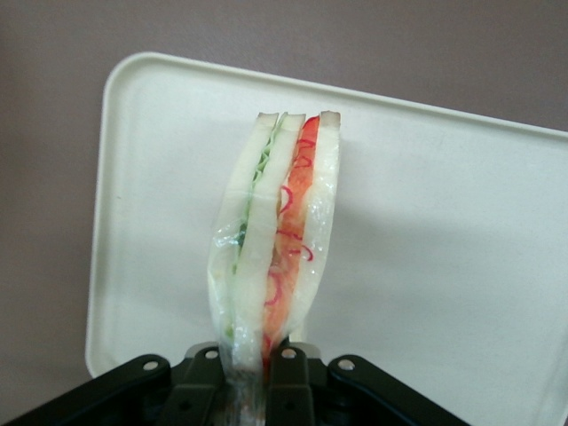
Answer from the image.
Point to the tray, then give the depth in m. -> x=444, y=249, 0.25 meters
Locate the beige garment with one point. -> No beige garment in view, so I can't say.
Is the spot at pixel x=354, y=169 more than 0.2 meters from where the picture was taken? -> Yes.
